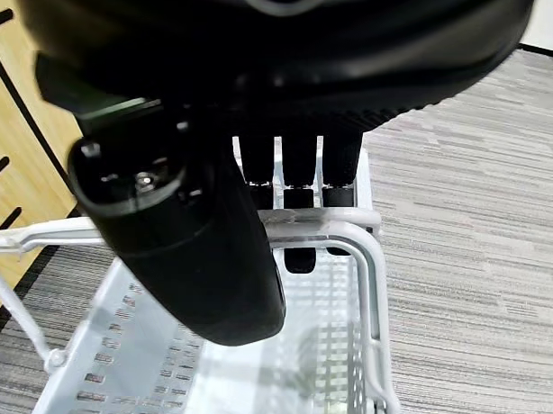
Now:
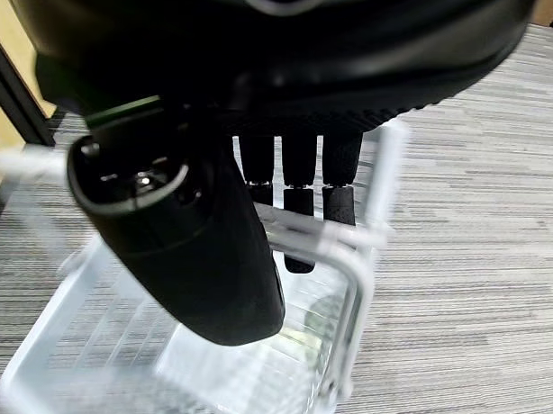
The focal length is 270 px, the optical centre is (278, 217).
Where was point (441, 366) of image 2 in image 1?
out of view
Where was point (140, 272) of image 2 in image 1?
on the gripper
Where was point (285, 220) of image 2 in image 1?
moved
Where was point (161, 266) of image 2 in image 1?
on the gripper
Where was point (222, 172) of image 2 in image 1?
on the gripper
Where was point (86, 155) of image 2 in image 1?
on the gripper
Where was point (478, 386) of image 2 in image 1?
out of view
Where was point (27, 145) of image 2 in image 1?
hidden
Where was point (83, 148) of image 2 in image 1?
on the gripper
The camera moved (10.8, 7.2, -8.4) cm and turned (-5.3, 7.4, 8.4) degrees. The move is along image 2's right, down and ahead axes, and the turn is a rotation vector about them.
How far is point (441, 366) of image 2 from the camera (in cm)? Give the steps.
Same point in image 1: out of view, so can't triangulate
Estimated depth ~ 60.3 cm
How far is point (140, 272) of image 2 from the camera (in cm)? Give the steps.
Same point in image 1: it moves with the camera, so can't triangulate
Estimated depth ~ 6.3 cm
